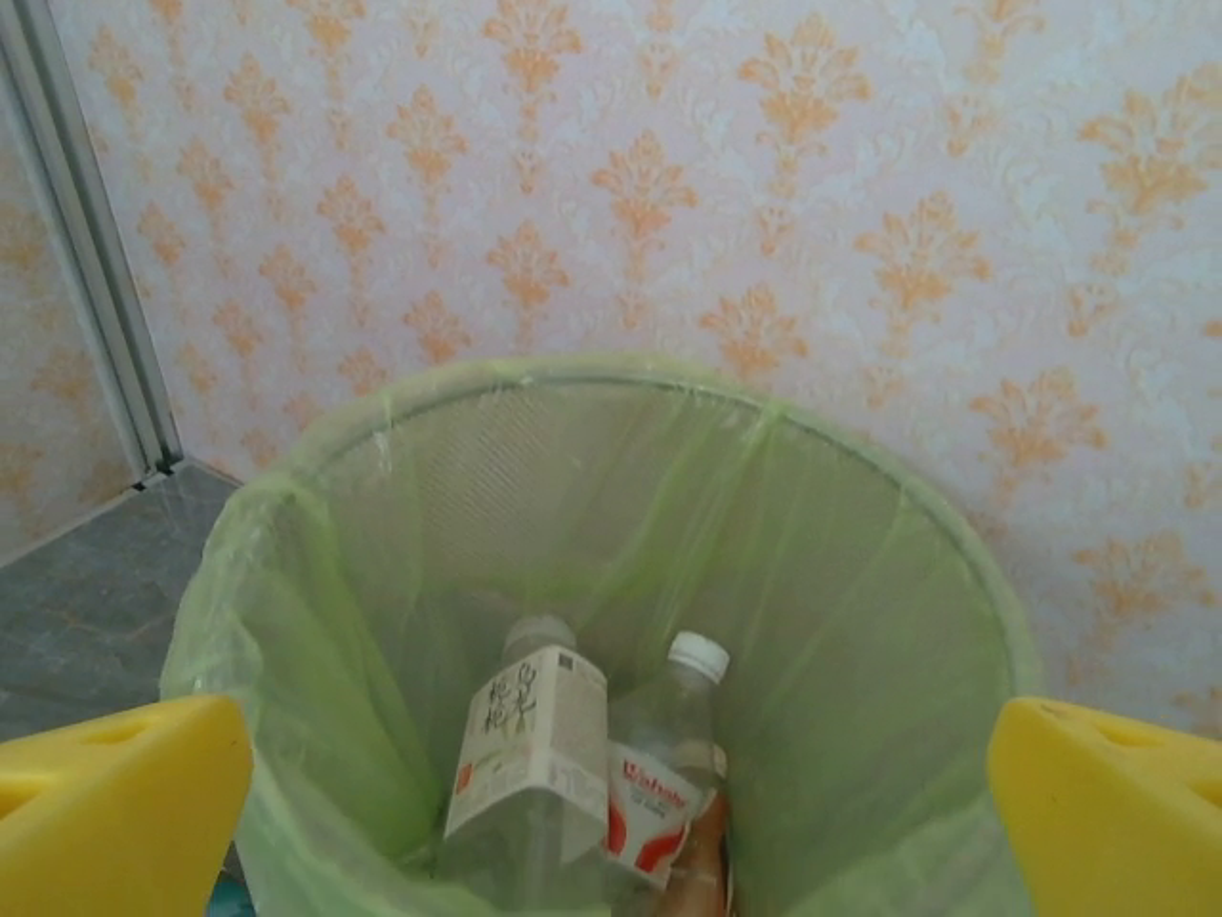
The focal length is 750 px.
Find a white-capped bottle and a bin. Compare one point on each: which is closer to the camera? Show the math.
White-capped bottle: at (524, 835), depth ~ 30.5 cm
Bin: at (634, 497), depth ~ 38.1 cm
Depths: 30.5 < 38.1
Closer: white-capped bottle
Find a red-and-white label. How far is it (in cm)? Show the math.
Location: (655, 803)
Edge pixels: (618, 860), (662, 762)
Size in the image = sqrt((662 - 618)**2 + (860 - 762)**2) = 107 px
Real size ~ 4.7 cm
Depth = focal length * real size / size in the image = 750 * 4.7 / 107 = 32.9 cm
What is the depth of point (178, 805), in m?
0.08
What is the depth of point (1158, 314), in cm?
30.3
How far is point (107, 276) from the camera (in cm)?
63.9
